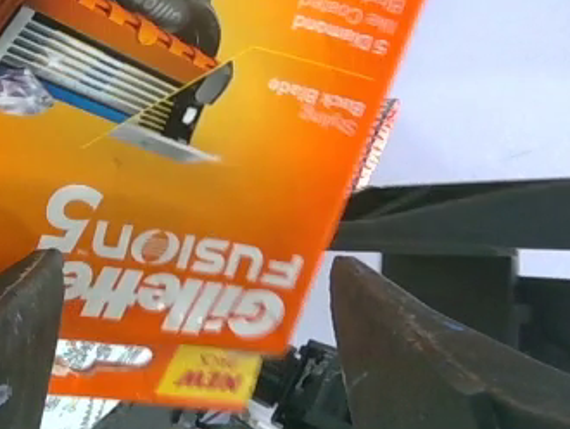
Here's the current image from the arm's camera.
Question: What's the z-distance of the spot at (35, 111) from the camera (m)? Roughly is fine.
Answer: 0.13 meters

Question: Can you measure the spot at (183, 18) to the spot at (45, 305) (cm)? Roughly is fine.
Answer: 6 centimeters

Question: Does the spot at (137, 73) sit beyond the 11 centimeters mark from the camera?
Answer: yes

